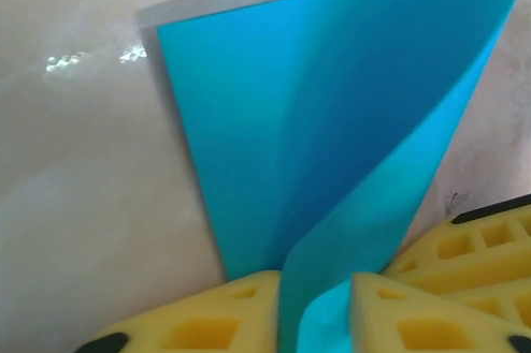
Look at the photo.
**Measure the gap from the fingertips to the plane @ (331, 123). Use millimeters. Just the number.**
38

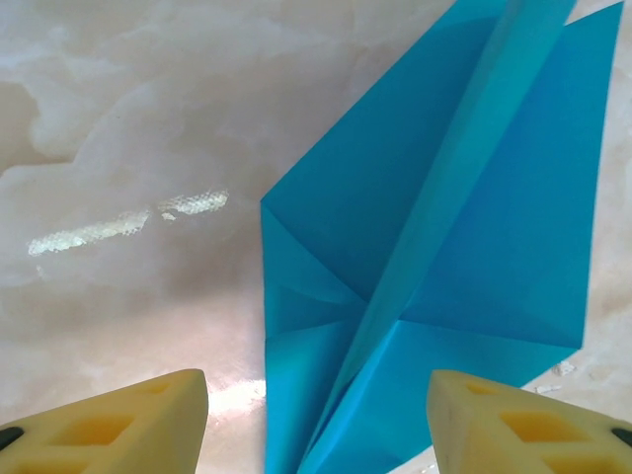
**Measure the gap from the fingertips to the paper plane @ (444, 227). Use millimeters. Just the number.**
70

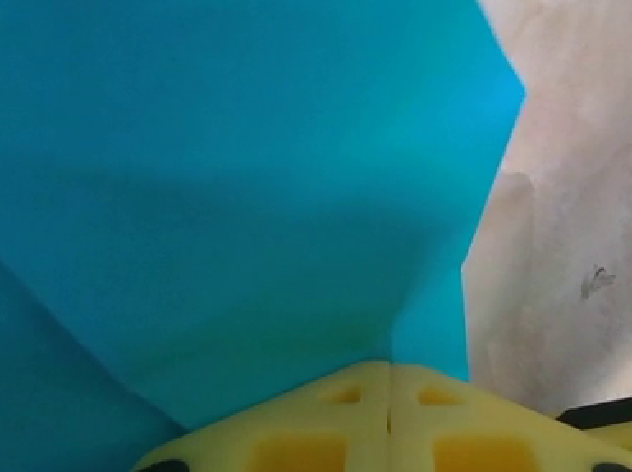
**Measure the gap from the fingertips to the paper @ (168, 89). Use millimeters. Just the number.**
56

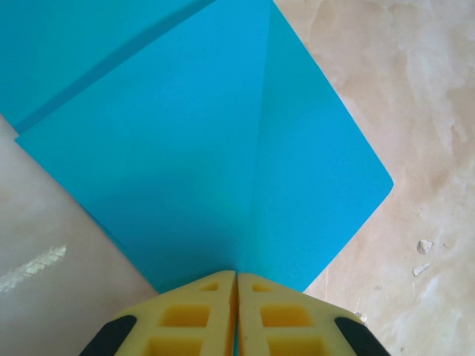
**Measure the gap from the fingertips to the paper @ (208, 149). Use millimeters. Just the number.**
45

